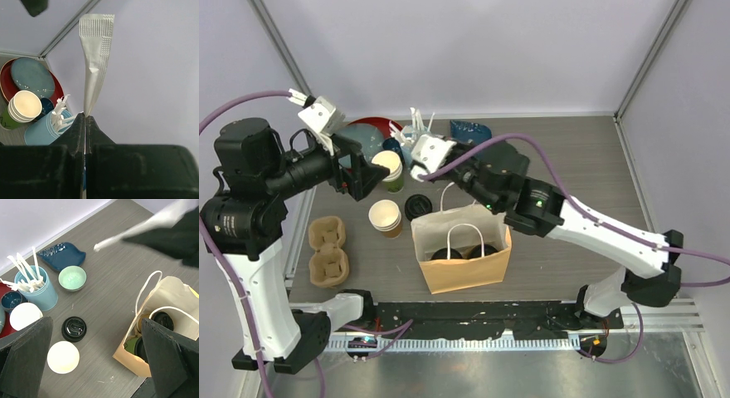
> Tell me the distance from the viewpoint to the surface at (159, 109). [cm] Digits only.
63.0
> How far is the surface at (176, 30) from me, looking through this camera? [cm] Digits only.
57.6
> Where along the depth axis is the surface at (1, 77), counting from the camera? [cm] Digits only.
57.7
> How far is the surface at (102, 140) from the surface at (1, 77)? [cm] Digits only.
62.3
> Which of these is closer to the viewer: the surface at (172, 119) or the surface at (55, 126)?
surface at (55, 126)
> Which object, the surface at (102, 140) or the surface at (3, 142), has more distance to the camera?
surface at (3, 142)
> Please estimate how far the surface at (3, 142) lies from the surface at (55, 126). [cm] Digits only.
18.7
